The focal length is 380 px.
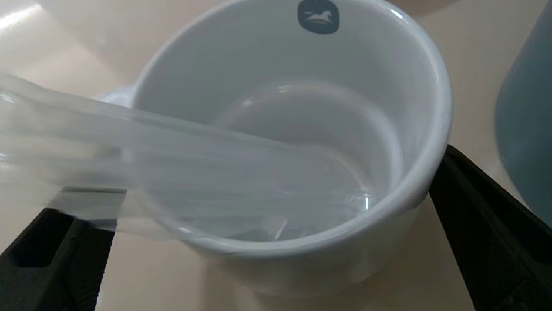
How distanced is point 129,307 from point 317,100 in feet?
0.37

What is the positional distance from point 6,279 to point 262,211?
6.2 cm

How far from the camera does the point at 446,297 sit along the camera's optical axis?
135 mm

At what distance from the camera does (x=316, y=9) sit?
4.27 inches

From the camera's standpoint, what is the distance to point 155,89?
0.339 ft

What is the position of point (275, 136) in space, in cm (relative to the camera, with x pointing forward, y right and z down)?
(13.2, 0.0, -0.7)

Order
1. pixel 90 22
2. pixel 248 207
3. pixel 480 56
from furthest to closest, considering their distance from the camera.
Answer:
1. pixel 90 22
2. pixel 480 56
3. pixel 248 207

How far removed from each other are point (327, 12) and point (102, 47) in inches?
7.37

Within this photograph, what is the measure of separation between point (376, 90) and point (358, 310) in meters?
0.08

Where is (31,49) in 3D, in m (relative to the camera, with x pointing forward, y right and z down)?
(0.258, -0.174, -0.076)

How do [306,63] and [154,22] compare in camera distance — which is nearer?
[306,63]

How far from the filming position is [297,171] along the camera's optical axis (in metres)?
0.12

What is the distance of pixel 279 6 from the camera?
0.354 ft

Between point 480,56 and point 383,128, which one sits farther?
point 480,56

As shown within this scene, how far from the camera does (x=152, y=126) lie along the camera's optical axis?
0.09 meters

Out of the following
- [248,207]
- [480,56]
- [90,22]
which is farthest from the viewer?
[90,22]

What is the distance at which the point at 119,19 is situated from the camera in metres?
0.25

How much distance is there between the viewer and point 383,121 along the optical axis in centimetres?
11.8

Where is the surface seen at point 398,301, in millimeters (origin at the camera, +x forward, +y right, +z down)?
(137, 43, 52)

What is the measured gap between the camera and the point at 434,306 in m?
0.13

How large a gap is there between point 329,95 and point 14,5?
0.30 metres

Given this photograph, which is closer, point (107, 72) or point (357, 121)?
point (357, 121)
